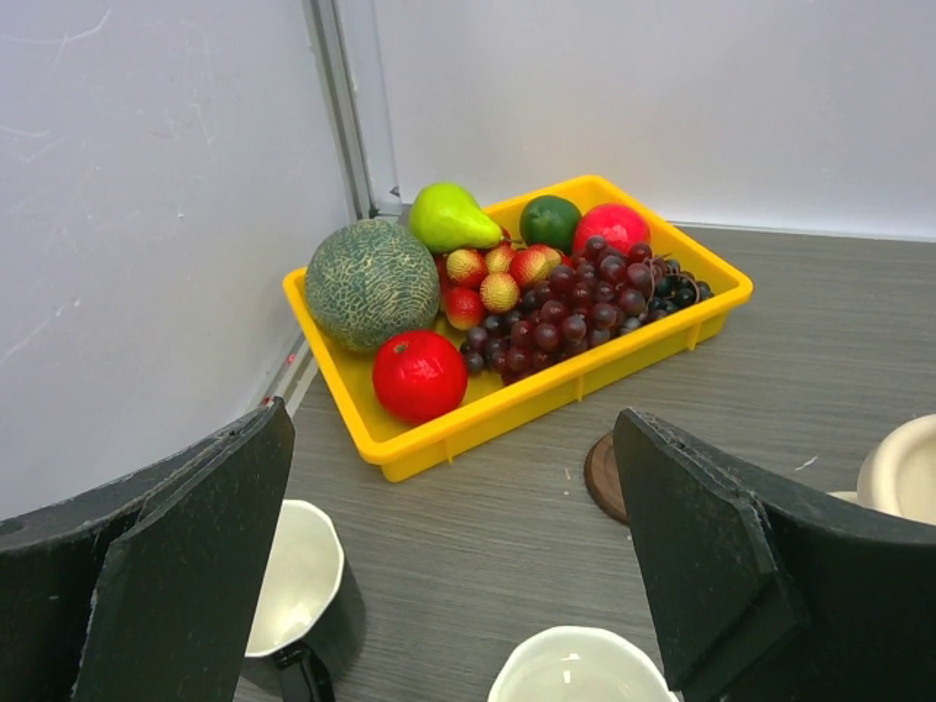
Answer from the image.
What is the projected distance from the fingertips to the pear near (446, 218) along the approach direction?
approx. 346mm
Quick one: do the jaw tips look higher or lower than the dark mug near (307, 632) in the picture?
higher
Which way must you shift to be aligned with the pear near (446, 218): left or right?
left
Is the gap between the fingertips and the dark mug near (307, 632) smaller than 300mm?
yep
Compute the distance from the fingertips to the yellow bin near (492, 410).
approx. 281mm
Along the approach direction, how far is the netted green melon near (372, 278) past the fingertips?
approx. 264mm
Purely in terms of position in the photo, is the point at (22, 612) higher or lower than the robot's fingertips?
lower
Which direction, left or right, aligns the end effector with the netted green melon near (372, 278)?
left
